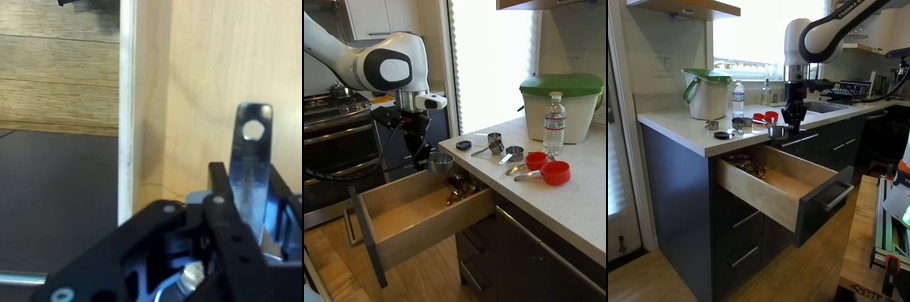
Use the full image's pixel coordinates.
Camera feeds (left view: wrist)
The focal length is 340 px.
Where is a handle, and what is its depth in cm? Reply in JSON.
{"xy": [251, 152], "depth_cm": 14.3}
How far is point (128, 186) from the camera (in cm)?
29.9
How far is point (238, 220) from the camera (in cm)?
11.4
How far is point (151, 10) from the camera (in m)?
0.31
